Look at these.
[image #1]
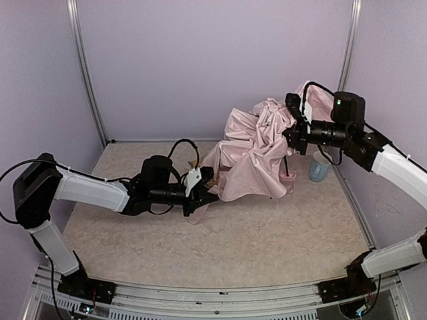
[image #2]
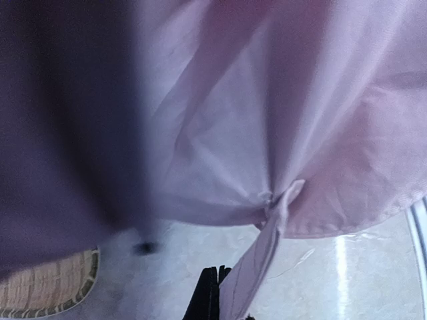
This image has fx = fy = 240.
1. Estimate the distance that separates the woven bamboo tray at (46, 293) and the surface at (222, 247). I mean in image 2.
Approximately 22.4 cm.
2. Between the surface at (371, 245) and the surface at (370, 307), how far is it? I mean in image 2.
Approximately 7.4 cm.
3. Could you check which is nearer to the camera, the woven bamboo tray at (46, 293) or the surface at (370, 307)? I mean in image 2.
The surface at (370, 307).
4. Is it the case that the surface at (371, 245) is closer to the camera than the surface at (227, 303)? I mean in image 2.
No.
